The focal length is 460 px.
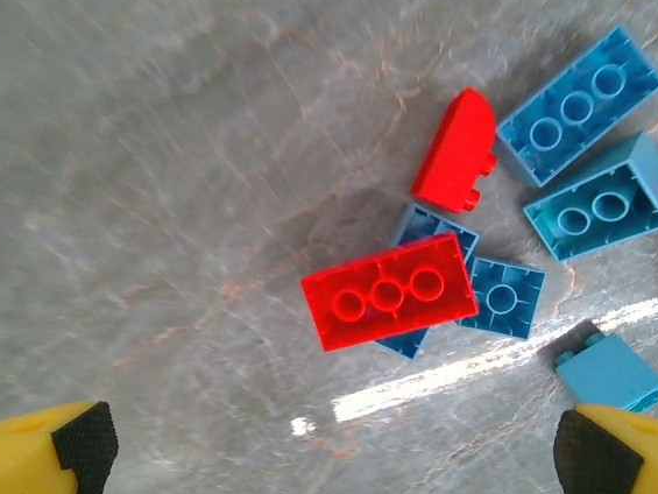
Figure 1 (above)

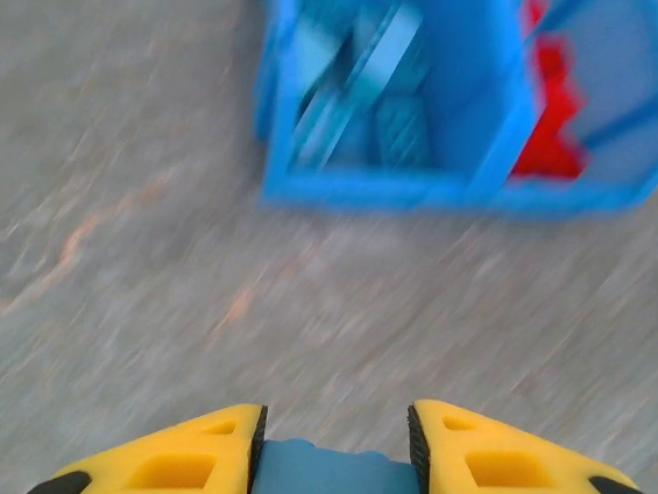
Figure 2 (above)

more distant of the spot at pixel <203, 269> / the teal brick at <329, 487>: The spot at pixel <203, 269>
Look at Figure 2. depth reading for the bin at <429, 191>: 32 cm
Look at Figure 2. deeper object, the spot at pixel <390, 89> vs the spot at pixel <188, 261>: The spot at pixel <390, 89>
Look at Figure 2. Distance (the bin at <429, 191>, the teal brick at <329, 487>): 26 cm
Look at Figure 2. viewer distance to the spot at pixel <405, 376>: 34 cm
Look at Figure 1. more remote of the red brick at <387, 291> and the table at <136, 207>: The table
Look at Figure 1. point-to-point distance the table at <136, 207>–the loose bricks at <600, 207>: 21 cm
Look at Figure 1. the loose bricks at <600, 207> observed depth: 19 cm
